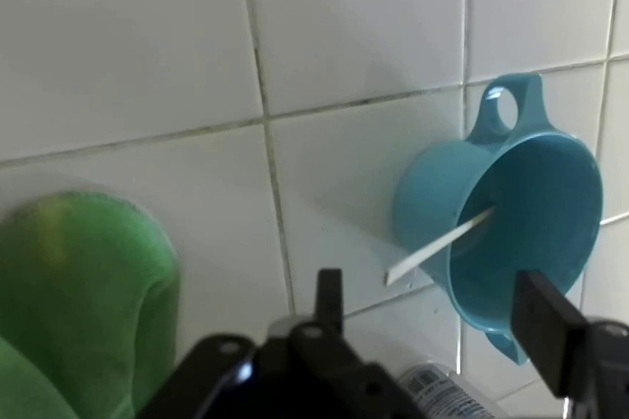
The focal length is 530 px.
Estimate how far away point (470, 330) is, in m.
0.341
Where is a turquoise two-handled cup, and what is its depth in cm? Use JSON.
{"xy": [539, 211], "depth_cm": 27.8}
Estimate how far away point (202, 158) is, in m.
0.225
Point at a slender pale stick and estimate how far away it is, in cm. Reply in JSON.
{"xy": [440, 246], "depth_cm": 22.9}
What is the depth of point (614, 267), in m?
0.395
